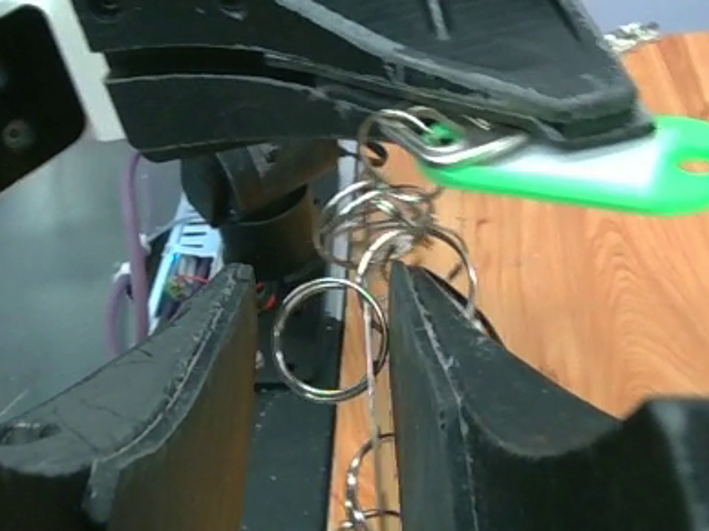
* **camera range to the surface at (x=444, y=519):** 7.7cm
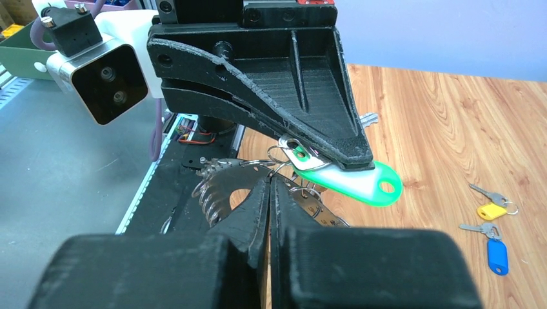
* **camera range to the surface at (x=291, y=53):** 14.9cm
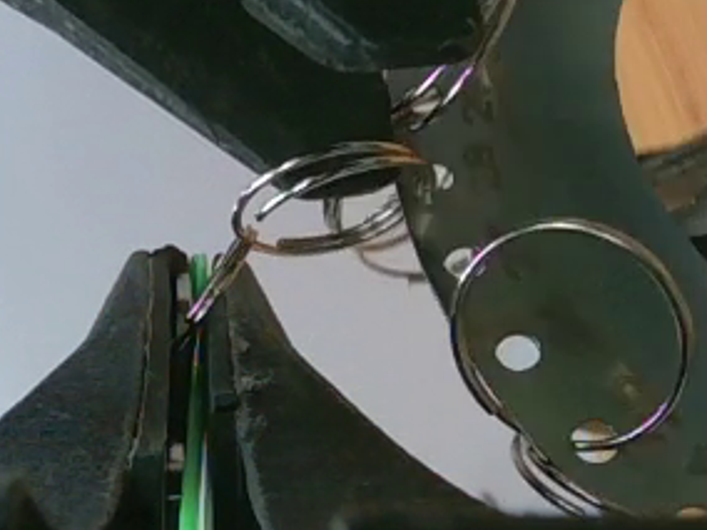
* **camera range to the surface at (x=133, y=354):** 10.7cm
